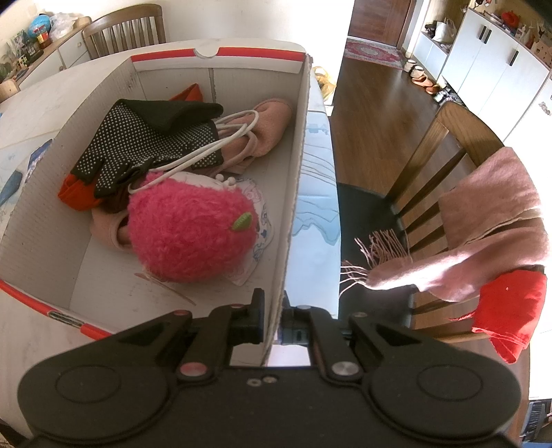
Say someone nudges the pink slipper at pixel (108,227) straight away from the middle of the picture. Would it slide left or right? Left
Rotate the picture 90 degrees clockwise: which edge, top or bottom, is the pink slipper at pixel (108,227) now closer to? Top
